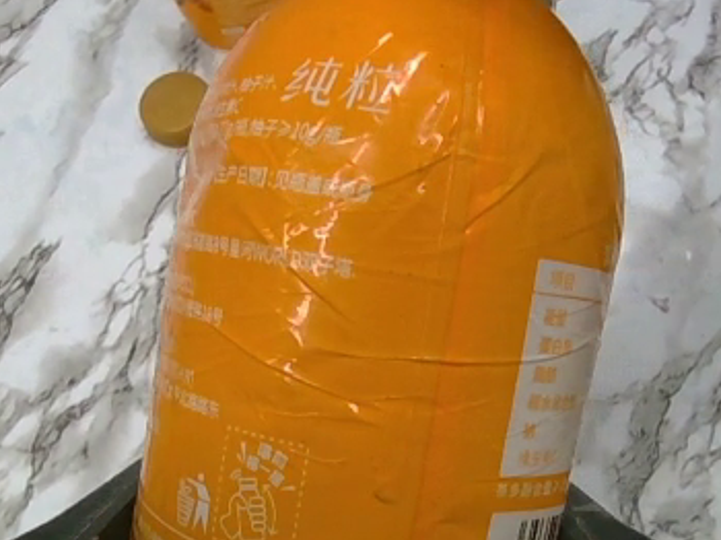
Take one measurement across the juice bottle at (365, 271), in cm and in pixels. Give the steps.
Real size ≈ 5.6 cm
Edges: (177, 239), (607, 312)
Size in the image = √((607 − 177)² + (312 − 239)²) = 436 px
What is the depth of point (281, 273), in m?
0.091
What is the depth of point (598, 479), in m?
0.346
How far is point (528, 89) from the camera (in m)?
0.092
